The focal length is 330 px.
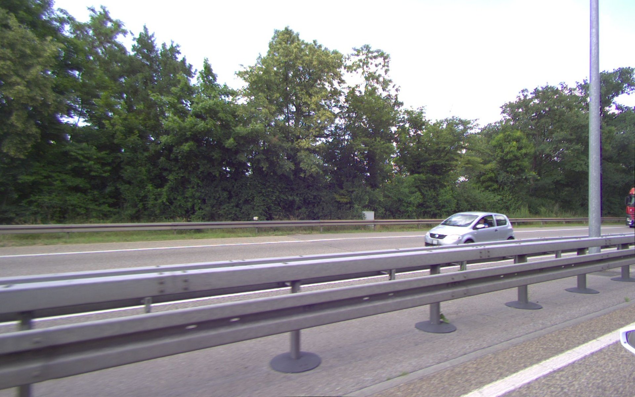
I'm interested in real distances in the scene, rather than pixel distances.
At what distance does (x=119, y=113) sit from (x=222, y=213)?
7103mm

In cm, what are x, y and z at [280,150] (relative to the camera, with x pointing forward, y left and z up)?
(1961, 236, 292)

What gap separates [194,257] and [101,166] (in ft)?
33.5

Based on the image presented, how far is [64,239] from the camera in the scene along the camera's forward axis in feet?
42.8

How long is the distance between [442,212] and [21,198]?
28.5 metres

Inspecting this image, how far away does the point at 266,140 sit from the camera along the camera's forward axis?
1882 centimetres

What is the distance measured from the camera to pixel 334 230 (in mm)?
19745

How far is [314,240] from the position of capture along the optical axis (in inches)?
607

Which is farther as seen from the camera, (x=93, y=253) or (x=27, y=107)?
(x=27, y=107)

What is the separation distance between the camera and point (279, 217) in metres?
20.6

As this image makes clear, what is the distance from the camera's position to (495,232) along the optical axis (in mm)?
12332

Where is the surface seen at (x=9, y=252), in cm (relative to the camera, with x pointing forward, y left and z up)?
(1078, 1029, -163)

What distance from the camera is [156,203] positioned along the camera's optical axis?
57.0 feet

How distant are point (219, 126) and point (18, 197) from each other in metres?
9.97

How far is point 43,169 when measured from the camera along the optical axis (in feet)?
50.6

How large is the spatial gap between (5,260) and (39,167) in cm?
800

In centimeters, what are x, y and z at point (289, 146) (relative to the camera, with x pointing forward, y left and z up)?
(1972, 185, 315)

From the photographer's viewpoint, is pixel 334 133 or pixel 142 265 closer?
pixel 142 265

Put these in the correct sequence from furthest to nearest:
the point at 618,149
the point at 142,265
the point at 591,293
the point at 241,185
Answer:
1. the point at 618,149
2. the point at 241,185
3. the point at 142,265
4. the point at 591,293

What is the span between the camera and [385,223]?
77.2 feet

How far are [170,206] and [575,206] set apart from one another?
4650 cm

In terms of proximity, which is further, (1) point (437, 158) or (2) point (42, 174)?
(1) point (437, 158)

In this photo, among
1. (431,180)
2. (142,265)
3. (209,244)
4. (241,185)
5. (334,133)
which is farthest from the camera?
(431,180)
